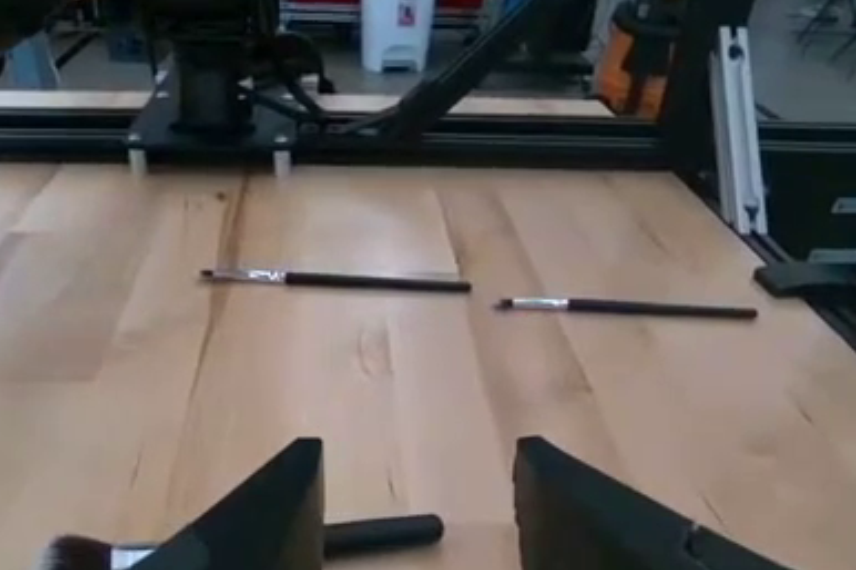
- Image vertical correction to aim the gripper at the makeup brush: down
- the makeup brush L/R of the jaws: left
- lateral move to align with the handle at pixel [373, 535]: left by 0.4 centimetres
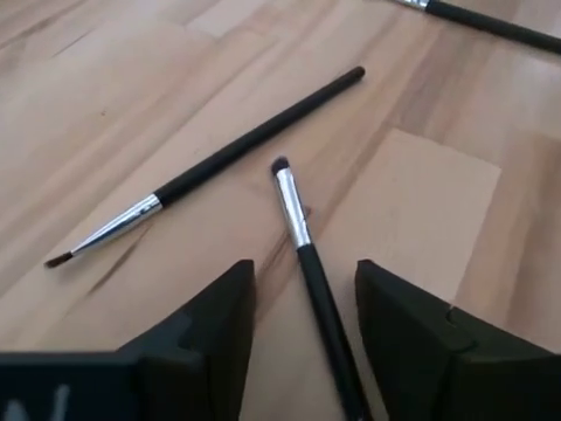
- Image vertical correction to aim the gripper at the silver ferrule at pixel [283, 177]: up
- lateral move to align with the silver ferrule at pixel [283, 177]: left by 0.6 centimetres
